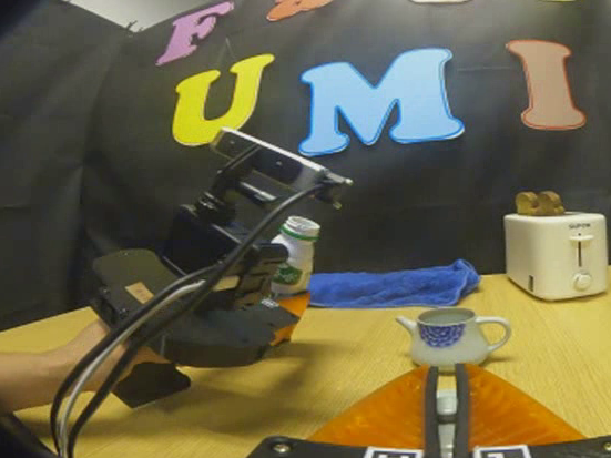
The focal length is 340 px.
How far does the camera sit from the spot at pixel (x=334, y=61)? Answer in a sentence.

It's 72.7 cm away.

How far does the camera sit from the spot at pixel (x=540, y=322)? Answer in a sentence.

It's 34.3 cm away.

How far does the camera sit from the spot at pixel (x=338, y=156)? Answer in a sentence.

It's 73.6 cm away.

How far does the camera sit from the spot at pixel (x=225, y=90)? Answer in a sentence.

It's 88.4 cm away.

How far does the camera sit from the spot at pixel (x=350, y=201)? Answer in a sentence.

It's 73.3 cm away.

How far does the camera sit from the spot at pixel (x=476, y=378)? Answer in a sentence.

It's 10.5 cm away.

